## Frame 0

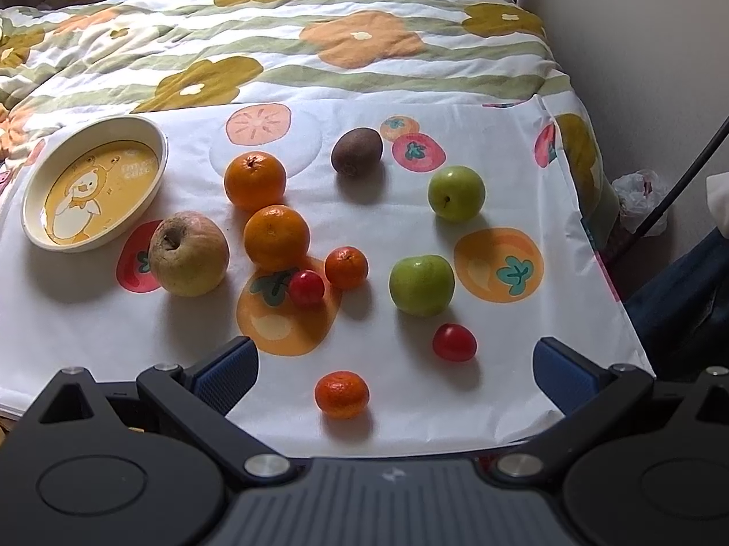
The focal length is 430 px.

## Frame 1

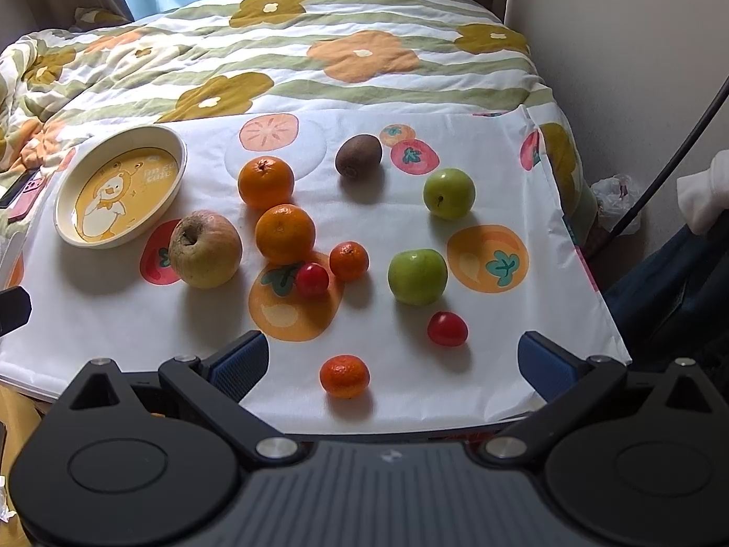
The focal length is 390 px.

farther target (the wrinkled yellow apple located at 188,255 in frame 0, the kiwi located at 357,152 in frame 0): kiwi
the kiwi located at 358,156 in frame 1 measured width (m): 0.052
